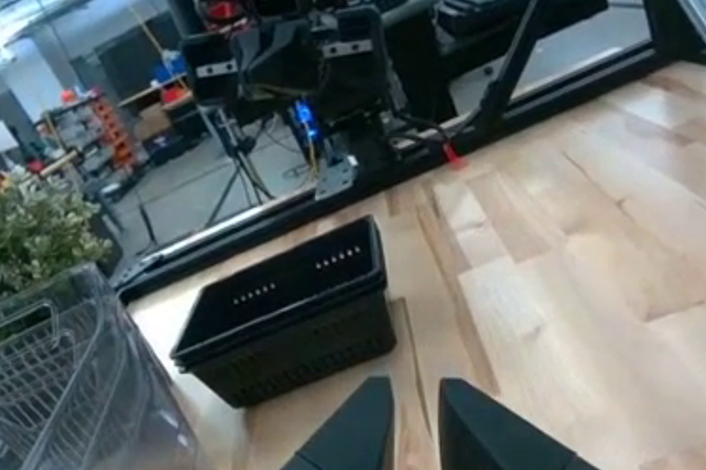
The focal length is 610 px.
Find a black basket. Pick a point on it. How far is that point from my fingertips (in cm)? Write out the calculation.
Where the fingertips would meet: at (417, 404), depth ~ 11.0 cm
Black basket: at (289, 319), depth ~ 40.5 cm
Ahead = object depth - fingertip depth = 40.5 - 11.0 = 29.5 cm
Right of the fingertips ~ -5.7 cm
Down from the fingertips ~ -0.4 cm
Distance = sqrt(ahead**2 + right**2 + down**2) = sqrt(29.5**2 + (-5.7)**2 + (-0.4)**2) = 30.0 cm
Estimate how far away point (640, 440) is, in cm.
26.8
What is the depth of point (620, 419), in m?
0.281
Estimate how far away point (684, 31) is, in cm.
62.7
